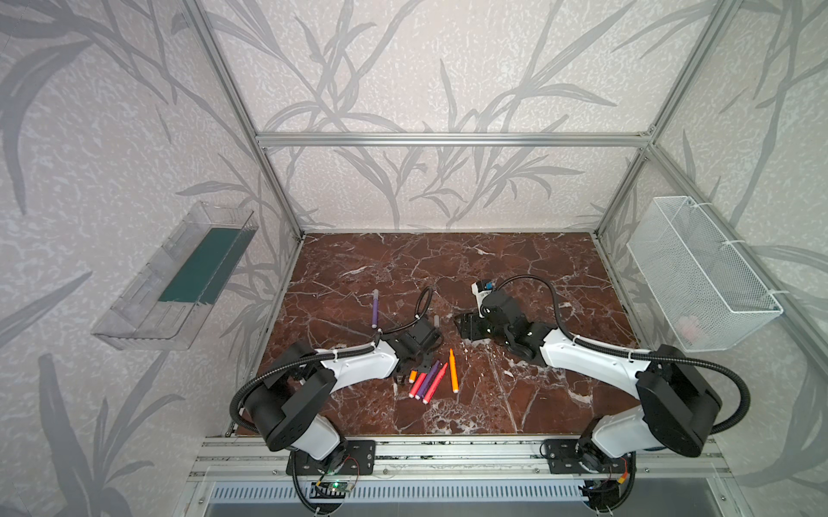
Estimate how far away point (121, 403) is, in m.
0.582
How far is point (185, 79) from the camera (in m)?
0.724
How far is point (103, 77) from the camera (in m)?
0.545
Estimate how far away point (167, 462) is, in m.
0.679
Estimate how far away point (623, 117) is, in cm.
94.1
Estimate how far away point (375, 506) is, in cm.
70.0
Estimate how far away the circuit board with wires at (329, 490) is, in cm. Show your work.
True size ≈ 9.0 cm
Endpoints: (310, 490), (348, 490)
Size in pixels = 348 - 310 = 38 px
Focal length ≈ 320 px
Depth = focal length · true size / size in pixels = 320 · 9.0 / 38 = 75.8 cm
